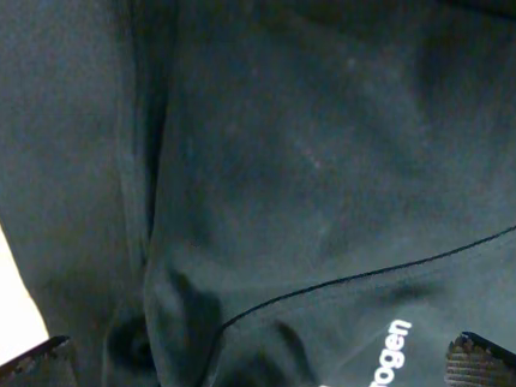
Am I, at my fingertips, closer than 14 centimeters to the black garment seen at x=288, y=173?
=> yes
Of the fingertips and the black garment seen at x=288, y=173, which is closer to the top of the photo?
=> the black garment seen at x=288, y=173
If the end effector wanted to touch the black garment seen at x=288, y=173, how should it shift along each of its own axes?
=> 1.0 centimeters to the right, then 2.1 centimeters up, then 7.2 centimeters forward
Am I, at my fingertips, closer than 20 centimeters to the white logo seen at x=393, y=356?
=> yes
